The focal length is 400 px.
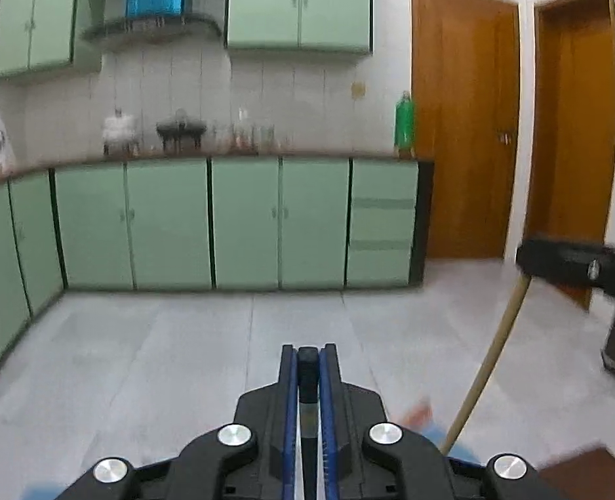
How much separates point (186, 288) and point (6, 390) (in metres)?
1.175

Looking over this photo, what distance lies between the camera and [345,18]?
6.266 feet

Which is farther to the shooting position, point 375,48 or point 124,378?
point 375,48

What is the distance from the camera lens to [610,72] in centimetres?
175.8

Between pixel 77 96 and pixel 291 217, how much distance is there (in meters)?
1.723

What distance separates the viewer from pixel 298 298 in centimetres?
222.0

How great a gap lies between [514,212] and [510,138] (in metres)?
0.567

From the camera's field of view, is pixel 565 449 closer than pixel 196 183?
Yes

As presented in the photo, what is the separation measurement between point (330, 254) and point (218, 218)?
0.633 meters

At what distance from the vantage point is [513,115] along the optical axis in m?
2.608

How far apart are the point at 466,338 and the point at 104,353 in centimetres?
166.9

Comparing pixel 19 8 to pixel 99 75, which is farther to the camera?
pixel 99 75

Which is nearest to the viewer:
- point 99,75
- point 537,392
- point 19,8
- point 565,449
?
point 565,449

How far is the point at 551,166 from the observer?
2548 mm

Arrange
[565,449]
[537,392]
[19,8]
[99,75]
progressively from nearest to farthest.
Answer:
[565,449] < [537,392] < [19,8] < [99,75]

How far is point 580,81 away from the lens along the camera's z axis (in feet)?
6.862

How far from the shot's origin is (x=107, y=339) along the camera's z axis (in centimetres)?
168.1

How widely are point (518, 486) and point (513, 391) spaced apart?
159.4 cm

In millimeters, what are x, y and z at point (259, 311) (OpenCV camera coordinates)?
(-248, 316, 2052)

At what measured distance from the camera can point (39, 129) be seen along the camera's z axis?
2.291m

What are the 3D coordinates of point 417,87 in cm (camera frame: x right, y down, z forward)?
(74.7, -109.6, 249.3)

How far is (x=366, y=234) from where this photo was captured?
2185mm

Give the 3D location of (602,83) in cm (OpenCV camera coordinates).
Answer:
(185.3, -104.3, 185.6)
